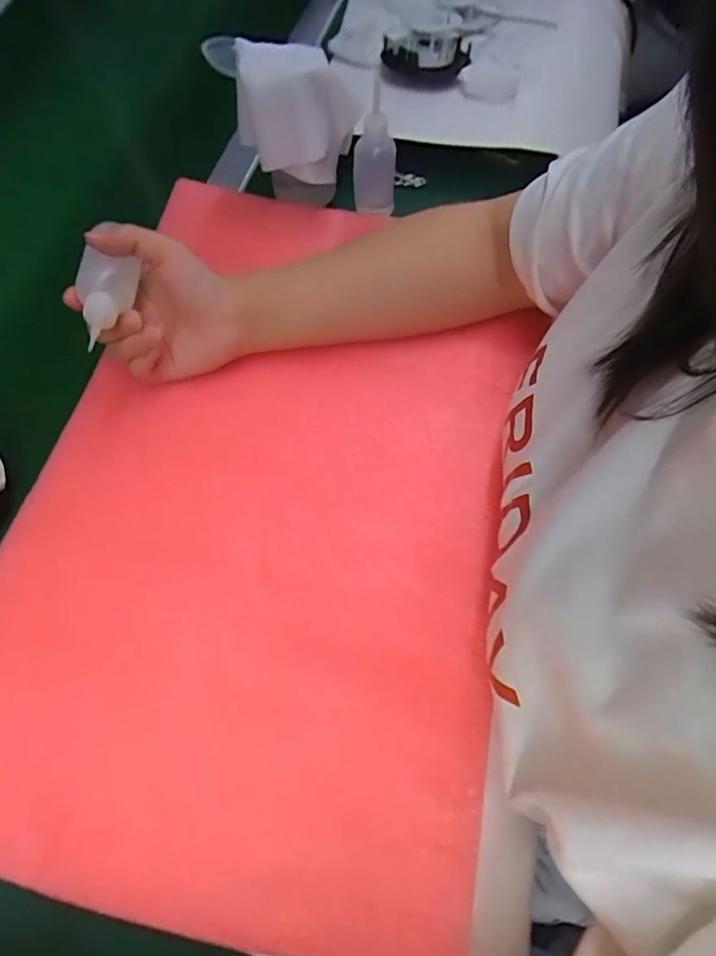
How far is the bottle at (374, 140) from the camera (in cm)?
45.7
